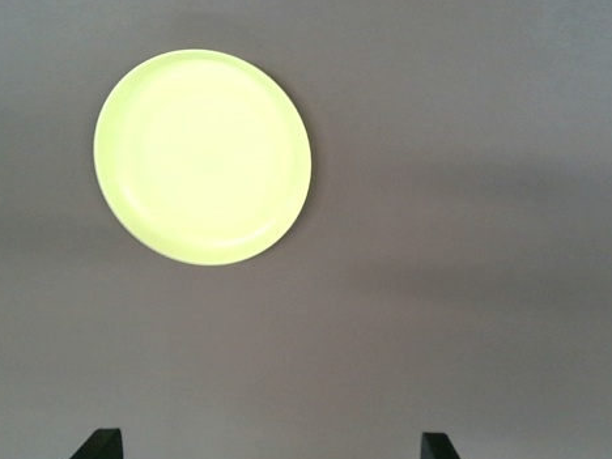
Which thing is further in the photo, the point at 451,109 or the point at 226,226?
the point at 226,226

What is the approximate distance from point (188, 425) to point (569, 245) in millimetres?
437

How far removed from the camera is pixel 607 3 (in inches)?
16.18

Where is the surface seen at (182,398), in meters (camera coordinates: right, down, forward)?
(-0.134, 0.183, 0.537)

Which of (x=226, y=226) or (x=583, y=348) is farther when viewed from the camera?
(x=583, y=348)

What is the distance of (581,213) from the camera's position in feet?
1.531

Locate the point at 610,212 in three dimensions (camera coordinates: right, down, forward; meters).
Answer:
(0.282, -0.016, 0.466)

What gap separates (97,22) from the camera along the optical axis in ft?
1.379

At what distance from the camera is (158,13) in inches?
16.45

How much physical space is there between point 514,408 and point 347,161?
0.330m

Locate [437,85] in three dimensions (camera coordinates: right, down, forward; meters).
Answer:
(0.111, -0.121, 0.433)

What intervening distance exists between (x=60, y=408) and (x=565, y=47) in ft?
1.992

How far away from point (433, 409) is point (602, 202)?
0.271 metres

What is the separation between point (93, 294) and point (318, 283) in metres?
0.223

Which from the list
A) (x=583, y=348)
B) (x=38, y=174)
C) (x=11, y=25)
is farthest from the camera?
(x=583, y=348)

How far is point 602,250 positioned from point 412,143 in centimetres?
21.5

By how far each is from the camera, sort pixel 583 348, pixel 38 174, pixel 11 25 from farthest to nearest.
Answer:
pixel 583 348
pixel 38 174
pixel 11 25

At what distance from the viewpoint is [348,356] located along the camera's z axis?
51.8 cm

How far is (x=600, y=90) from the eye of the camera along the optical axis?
0.432m

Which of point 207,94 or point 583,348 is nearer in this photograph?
point 207,94

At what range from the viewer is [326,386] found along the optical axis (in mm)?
531

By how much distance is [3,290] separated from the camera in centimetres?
49.8

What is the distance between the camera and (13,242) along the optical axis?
1.581ft
